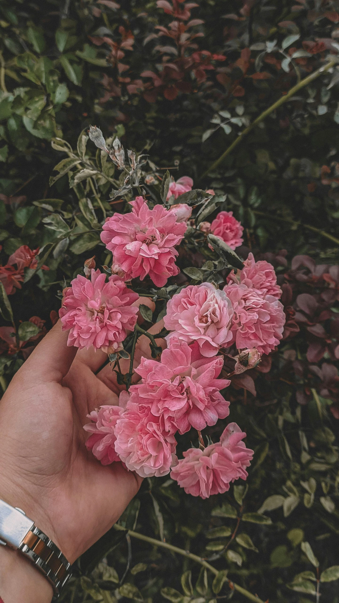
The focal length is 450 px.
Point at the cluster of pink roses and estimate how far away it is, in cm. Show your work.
Position in the image: (185, 352)
Opposite edges: (173, 184), (185, 490)
Size in the image = sqrt((185 - 173)**2 + (490 - 184)**2) = 306 px
Physical size ~ 16.5 cm
Distance = focal length * physical size / size in the image = 450 * 16.5 / 306 = 24.3 cm
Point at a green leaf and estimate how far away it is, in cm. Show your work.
Position in the image: (225, 251)
Opposite edges: (208, 234), (242, 268)
Size in the image = sqrt((242 - 208)**2 + (268 - 234)**2) = 48 px
Physical size ~ 2.9 cm
Distance = focal length * physical size / size in the image = 450 * 2.9 / 48 = 27.2 cm
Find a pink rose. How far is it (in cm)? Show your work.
Position in the image: (183, 387)
Opposite edges: (139, 365), (228, 412)
Size in the image = sqrt((228 - 139)**2 + (412 - 365)**2) = 101 px
Physical size ~ 5.2 cm
Distance = focal length * physical size / size in the image = 450 * 5.2 / 101 = 23.2 cm
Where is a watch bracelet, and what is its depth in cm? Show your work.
Position in the image: (46, 559)
Opposite edges: (28, 532), (64, 585)
Size in the image = sqrt((64 - 28)**2 + (585 - 532)**2) = 64 px
Physical size ~ 3.9 cm
Distance = focal length * physical size / size in the image = 450 * 3.9 / 64 = 27.4 cm
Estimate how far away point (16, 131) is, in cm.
33.2
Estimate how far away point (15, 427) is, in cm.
28.6
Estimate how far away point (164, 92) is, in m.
0.38
